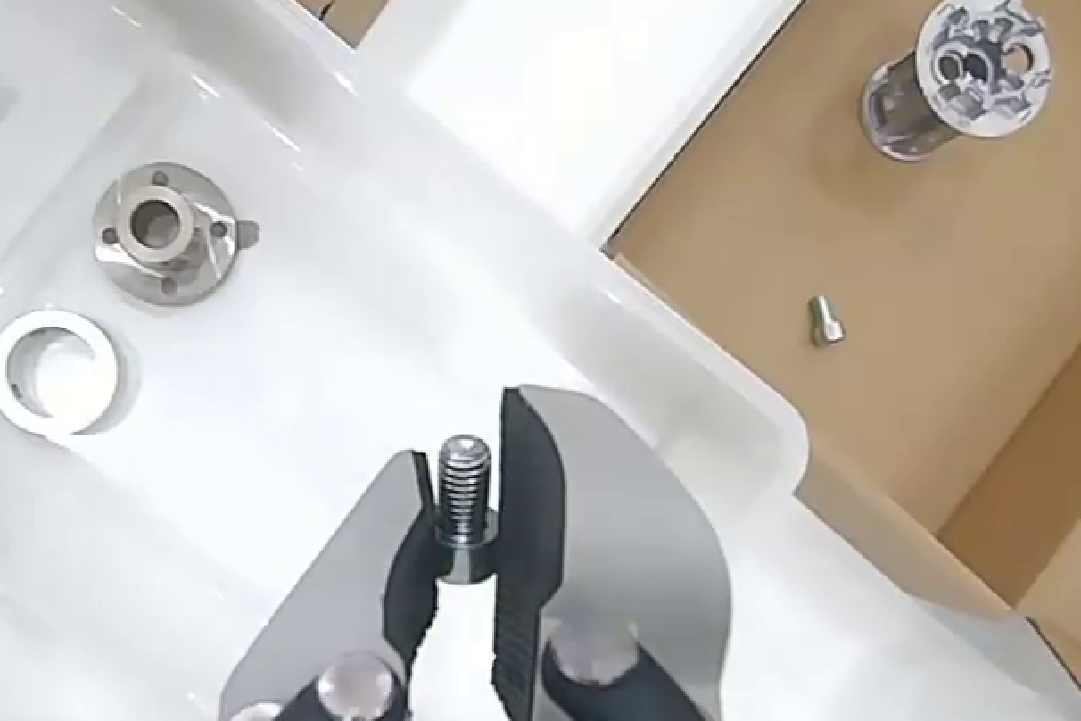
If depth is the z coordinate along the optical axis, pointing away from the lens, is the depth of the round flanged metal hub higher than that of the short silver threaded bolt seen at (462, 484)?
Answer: Yes.
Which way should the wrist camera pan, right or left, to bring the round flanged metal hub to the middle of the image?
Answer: Left.
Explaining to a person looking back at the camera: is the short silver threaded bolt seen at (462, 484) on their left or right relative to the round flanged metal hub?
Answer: Left.
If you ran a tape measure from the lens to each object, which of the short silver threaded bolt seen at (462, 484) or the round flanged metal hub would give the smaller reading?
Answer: The short silver threaded bolt.
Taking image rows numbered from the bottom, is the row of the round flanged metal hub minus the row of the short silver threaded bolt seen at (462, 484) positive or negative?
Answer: Positive.
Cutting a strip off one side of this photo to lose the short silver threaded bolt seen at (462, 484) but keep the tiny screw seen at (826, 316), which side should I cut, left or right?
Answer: Left.
